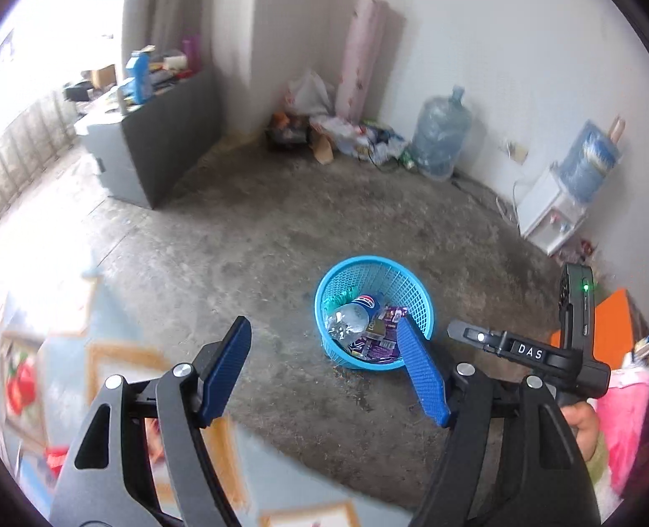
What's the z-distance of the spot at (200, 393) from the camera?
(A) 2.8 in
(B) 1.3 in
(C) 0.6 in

(A) 2.8 in

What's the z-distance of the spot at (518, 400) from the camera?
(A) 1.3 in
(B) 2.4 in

(B) 2.4 in

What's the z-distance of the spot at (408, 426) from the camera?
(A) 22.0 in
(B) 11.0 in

(A) 22.0 in

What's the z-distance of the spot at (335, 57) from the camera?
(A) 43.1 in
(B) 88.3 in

(A) 43.1 in

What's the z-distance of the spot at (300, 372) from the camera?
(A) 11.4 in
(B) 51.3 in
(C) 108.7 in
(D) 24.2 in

(D) 24.2 in

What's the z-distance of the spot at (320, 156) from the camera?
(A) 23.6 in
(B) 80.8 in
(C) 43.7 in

(C) 43.7 in

